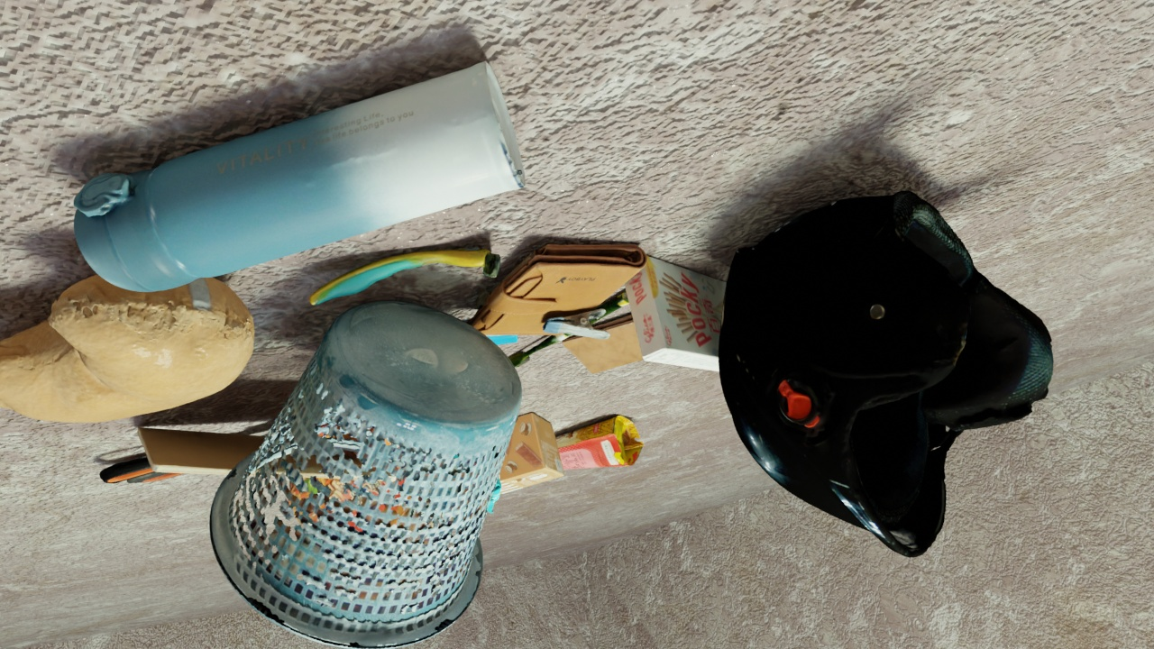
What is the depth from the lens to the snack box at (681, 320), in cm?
72.7
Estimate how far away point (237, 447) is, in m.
0.78
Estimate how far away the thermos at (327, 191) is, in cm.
41.6
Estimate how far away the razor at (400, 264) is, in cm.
57.8
